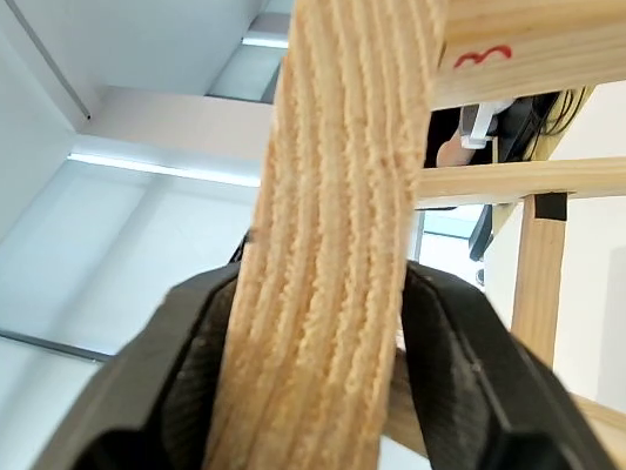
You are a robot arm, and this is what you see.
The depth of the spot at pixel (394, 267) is 65 mm.
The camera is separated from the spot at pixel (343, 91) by 74 mm.
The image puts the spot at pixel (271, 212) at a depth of 71 mm.
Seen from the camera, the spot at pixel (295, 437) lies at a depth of 61 mm.
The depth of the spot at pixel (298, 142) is 73 mm.
